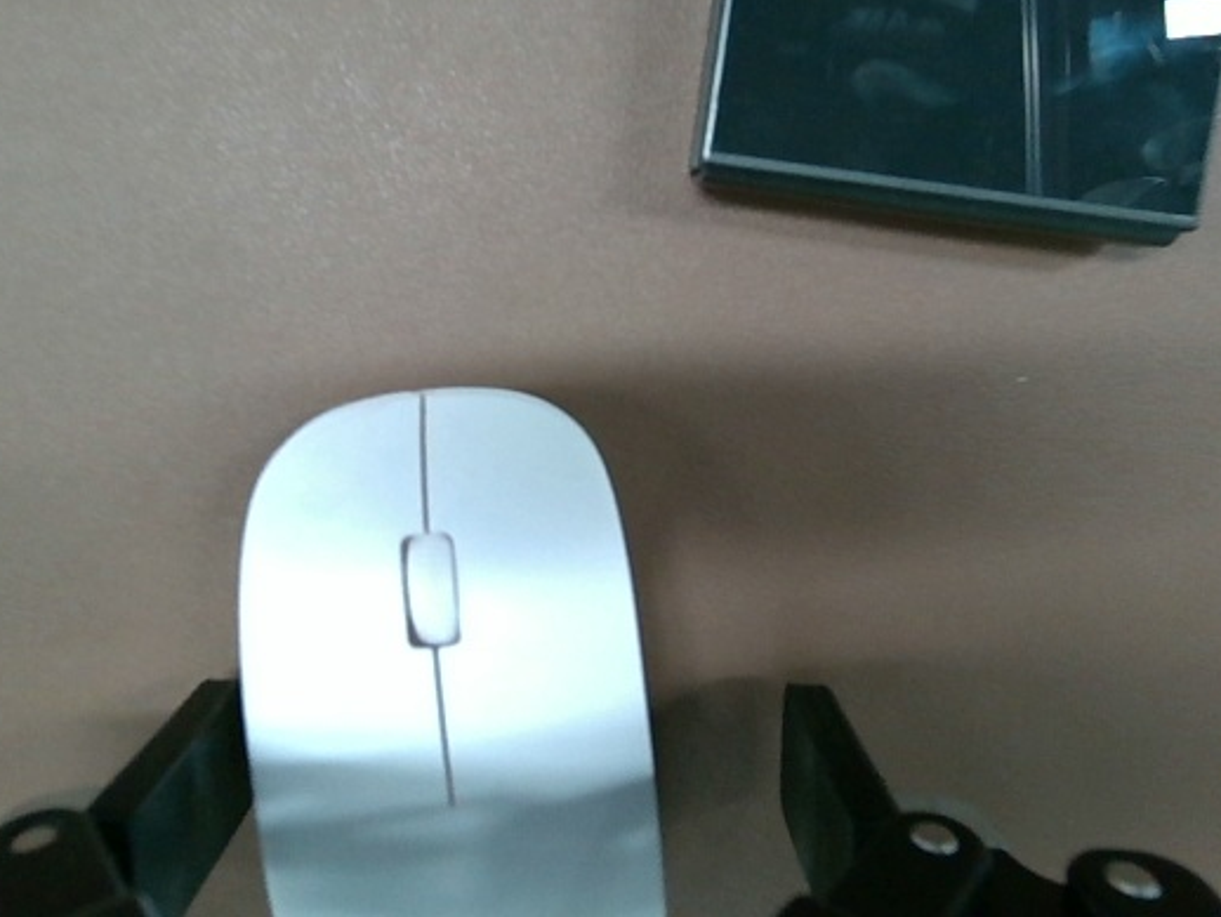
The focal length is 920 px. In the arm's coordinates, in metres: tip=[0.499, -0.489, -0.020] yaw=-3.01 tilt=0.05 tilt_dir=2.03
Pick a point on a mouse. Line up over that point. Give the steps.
Mouse: at (451, 729)
Where the gripper would land: (518, 706)
Offset right in the picture ≈ -0.007 m
Offset up in the picture ≈ 0.018 m, after correcting for the viewing angle (in raw pixels, the point is below the landing spot)
Picture right, in the arm's axes = (cos(yaw), sin(yaw)) = (cos(-3.01), sin(-3.01)) = (-0.991, -0.131)
Picture up, in the arm's axes = (-sin(yaw), cos(yaw)) = (0.131, -0.991)
Move = offset right × picture right + offset up × picture up = -0.007 × (-0.991, -0.131) + 0.018 × (0.131, -0.991) = (0.009, -0.017) m
New position = tip + move = (0.499, -0.489) + (0.009, -0.017) = (0.508, -0.506) m
Length of the move = √(0.009² + (-0.017)²) = 0.019 m
Lined up already (within 0.02 m)? 0.019 < 0.02, so yes
